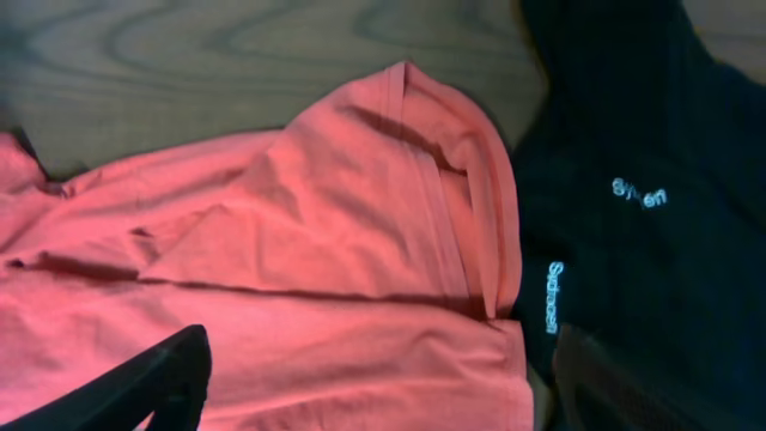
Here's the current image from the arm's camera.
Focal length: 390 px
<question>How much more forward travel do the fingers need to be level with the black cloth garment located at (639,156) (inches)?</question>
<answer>8 in</answer>
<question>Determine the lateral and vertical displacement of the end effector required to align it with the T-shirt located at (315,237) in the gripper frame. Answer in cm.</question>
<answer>6 cm to the left, then 8 cm down</answer>
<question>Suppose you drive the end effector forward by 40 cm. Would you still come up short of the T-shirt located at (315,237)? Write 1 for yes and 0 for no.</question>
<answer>0</answer>
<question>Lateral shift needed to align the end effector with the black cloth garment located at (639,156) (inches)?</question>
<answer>8 in to the right</answer>
